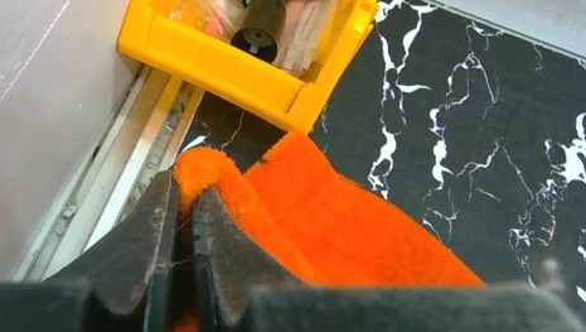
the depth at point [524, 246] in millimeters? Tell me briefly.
The camera is 350 millimetres from point [524, 246].
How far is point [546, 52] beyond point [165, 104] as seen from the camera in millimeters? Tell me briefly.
About 86 millimetres further away.
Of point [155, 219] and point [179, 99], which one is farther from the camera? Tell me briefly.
Point [179, 99] is more distant.
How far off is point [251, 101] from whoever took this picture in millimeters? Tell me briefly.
It's about 301 millimetres away.
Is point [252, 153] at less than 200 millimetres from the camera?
no
